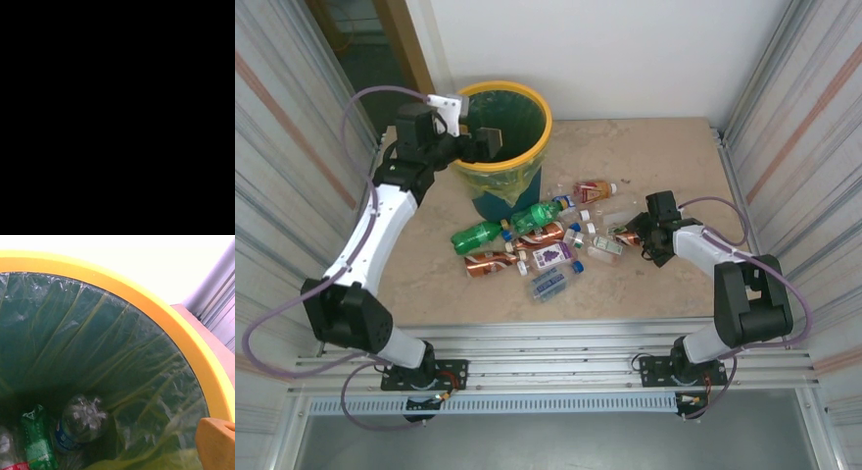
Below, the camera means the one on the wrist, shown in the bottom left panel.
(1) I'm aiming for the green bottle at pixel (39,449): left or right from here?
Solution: Left, I think.
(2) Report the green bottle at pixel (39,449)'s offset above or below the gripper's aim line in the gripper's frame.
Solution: Moving 8.1 in down aligns it.
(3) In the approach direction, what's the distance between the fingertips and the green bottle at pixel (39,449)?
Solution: The green bottle at pixel (39,449) is 6.3 in ahead.
